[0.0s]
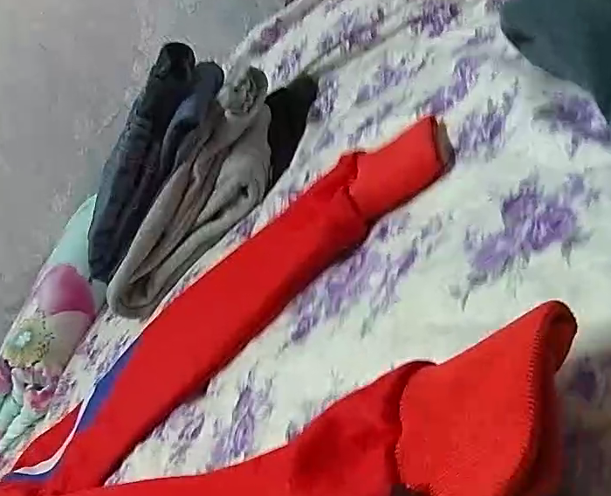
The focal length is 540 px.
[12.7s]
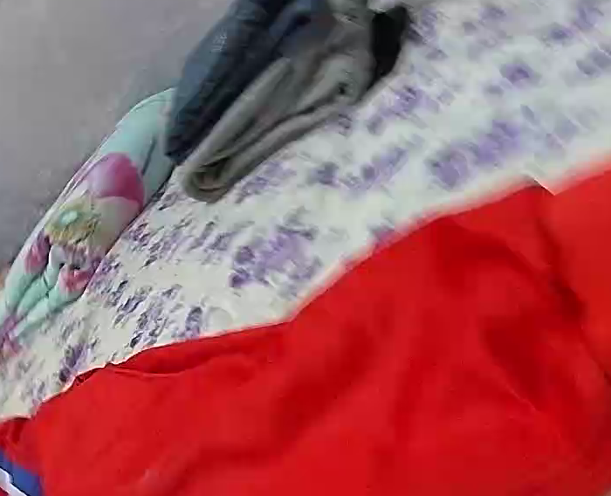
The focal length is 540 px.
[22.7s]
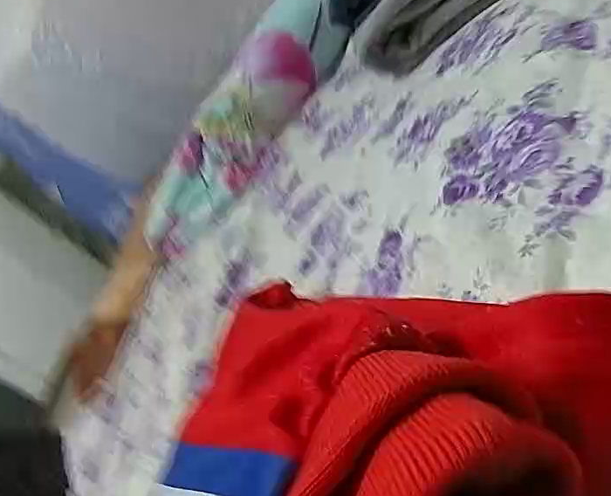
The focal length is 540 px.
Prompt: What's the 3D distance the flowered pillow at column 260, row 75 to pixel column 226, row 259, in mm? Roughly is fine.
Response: 258

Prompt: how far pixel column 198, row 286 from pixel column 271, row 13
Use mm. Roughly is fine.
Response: 440

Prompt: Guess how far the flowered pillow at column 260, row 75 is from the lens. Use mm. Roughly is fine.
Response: 669

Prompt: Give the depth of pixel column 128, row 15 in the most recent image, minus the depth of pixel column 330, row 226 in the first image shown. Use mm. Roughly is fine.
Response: 739

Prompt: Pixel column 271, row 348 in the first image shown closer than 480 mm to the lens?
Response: Yes

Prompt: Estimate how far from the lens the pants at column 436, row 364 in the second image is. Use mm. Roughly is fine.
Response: 159

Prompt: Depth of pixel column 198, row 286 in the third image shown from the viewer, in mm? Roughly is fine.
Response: 635

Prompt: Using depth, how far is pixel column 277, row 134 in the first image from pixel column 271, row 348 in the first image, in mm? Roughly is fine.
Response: 335

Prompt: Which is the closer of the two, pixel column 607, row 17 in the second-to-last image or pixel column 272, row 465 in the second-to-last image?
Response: pixel column 272, row 465 in the second-to-last image

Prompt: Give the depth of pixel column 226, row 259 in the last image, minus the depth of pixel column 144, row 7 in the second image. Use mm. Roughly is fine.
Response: -362

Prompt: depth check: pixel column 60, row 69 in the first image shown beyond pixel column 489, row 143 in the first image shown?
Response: Yes

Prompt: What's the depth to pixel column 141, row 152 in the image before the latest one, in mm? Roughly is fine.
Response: 859

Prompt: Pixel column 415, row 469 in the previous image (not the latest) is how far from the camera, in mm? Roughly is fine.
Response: 143

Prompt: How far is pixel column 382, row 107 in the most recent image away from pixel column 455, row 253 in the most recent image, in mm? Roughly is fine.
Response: 258

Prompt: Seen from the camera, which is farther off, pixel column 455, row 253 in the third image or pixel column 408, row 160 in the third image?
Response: pixel column 408, row 160 in the third image

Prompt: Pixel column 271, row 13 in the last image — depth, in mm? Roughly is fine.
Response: 789

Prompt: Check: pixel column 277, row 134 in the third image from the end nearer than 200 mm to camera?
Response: No

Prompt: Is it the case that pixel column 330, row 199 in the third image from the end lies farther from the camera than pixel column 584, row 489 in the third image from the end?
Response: Yes

